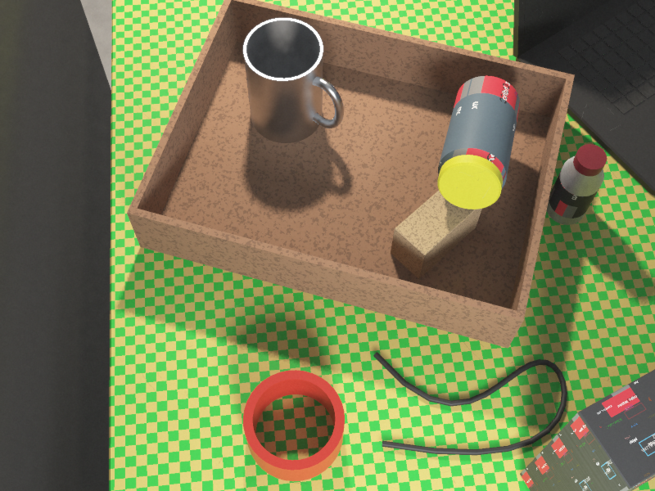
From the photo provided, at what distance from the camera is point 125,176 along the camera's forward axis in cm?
97.6

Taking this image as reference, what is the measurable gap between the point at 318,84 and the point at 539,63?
0.293 m

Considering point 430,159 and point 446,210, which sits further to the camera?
point 430,159

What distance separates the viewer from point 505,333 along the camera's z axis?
859 mm

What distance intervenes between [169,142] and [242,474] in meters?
0.346

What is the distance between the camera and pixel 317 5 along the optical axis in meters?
1.091

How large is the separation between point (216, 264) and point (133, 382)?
0.147 m

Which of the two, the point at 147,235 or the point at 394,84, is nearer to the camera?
the point at 147,235

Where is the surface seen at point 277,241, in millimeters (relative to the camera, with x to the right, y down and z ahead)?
(-53, -4, 937)

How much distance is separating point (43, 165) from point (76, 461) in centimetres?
36.0

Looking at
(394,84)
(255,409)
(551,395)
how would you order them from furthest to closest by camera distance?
(394,84) → (551,395) → (255,409)

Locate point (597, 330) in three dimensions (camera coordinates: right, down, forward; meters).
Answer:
(0.277, 0.087, 0.899)

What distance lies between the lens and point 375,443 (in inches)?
33.21

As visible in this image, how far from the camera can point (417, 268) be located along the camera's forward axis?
903 mm

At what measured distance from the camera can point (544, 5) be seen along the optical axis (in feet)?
3.324

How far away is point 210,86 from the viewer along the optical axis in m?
1.006

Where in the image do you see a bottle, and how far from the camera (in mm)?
(577,185), 888 mm

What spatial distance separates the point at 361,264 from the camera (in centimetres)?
92.6
